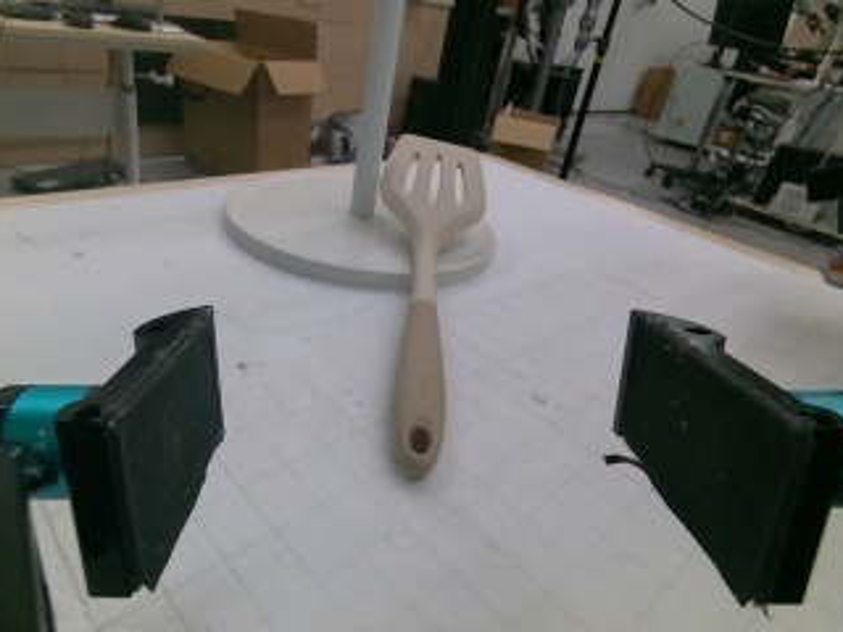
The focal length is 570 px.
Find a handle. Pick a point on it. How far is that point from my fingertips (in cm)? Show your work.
Where the fingertips would meet: at (412, 354), depth ≈ 11.4 cm
Handle: at (420, 388), depth ≈ 24.9 cm
Forward = object depth - fingertip depth = 24.9 - 11.4 = 13.5 cm
Right of the fingertips ≈ 1.5 cm
Down from the fingertips ≈ 2.4 cm
Total distance = √(forward² + right² + down²) = √(13.5² + 1.5² + 2.4²) = 13.8 cm
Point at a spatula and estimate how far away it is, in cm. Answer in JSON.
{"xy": [430, 185], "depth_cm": 41.2}
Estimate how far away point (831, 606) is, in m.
0.198
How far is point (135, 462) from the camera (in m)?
0.071
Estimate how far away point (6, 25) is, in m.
1.210
